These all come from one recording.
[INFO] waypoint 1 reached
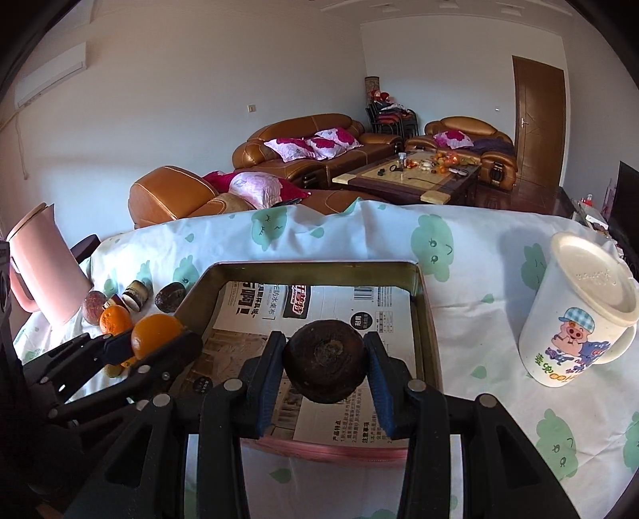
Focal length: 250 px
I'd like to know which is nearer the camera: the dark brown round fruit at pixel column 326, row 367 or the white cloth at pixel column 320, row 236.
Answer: the dark brown round fruit
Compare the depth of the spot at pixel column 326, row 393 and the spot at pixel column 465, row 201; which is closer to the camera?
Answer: the spot at pixel column 326, row 393
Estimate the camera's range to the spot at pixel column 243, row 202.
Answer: 113.4 centimeters
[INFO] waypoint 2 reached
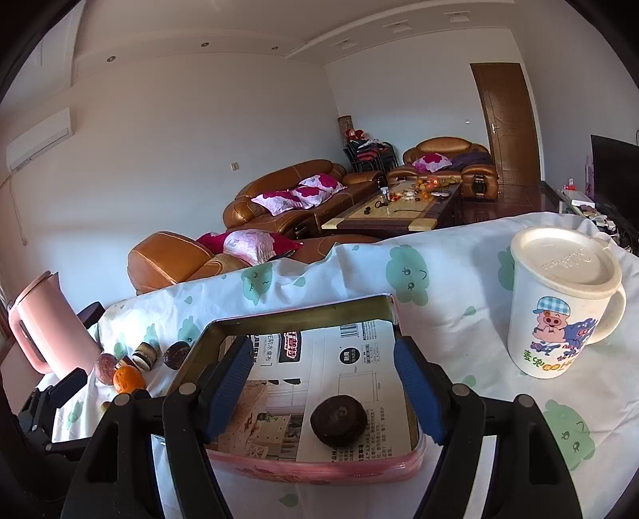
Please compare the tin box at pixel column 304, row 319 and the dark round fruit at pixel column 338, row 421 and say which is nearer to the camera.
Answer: the dark round fruit
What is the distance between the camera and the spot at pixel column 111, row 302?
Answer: 168.4 centimeters
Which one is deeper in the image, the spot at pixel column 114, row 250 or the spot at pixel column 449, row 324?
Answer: the spot at pixel column 114, row 250
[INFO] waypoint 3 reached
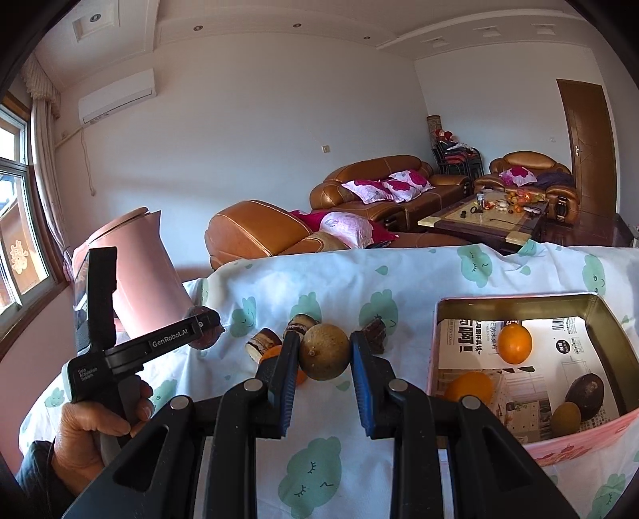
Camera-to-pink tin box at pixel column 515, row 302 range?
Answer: 18.4 centimeters
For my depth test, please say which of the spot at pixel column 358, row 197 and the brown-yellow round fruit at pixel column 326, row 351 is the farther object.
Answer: the spot at pixel column 358, row 197
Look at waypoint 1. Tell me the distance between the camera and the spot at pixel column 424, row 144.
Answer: 277.6 centimeters
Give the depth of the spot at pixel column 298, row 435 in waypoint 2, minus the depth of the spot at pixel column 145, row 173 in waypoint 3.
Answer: -149.7 centimeters
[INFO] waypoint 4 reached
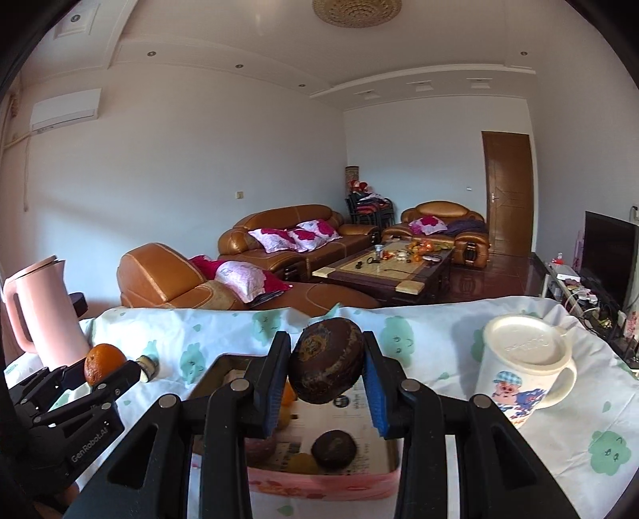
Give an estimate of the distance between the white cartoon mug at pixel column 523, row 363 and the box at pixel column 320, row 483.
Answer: 18.0 centimeters
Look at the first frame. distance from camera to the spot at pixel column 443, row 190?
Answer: 128.7 centimeters
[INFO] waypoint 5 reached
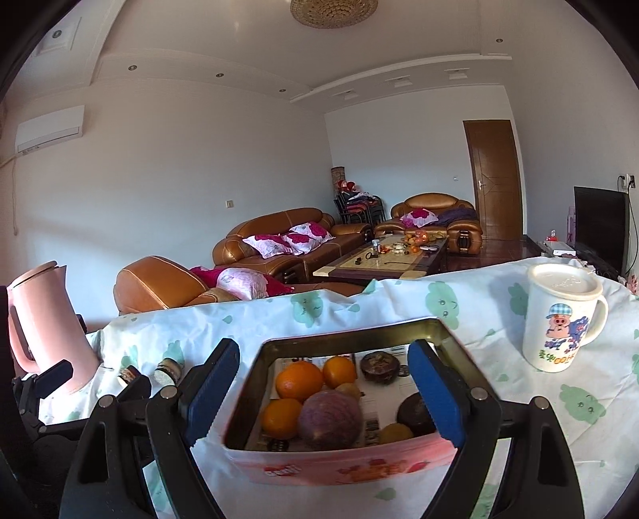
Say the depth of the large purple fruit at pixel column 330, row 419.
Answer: 14.8 centimeters
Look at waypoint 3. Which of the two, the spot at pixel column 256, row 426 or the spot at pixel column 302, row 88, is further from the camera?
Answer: the spot at pixel column 302, row 88
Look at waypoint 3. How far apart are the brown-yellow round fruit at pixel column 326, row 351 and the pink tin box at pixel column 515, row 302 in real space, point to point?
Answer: 20.3 centimeters
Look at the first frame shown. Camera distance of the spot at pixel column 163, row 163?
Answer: 181.8 centimeters
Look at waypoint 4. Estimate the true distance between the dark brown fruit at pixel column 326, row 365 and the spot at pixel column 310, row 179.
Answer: 399.7 centimeters
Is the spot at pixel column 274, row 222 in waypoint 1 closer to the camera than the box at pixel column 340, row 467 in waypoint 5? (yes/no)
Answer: no
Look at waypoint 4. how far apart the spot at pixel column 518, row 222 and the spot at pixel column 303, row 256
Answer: 363.7 centimeters
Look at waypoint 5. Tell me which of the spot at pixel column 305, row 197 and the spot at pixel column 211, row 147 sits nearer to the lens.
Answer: the spot at pixel column 211, row 147
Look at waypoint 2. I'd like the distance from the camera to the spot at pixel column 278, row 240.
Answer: 151.8 centimeters
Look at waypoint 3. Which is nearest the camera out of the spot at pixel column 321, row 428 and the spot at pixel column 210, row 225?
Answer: the spot at pixel column 321, row 428
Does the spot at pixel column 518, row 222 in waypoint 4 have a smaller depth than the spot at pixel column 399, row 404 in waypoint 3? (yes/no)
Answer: no
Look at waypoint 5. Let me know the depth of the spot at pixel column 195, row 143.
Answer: 226.0 centimeters
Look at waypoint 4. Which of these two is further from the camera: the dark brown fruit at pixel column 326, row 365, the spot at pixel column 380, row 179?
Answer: the spot at pixel column 380, row 179
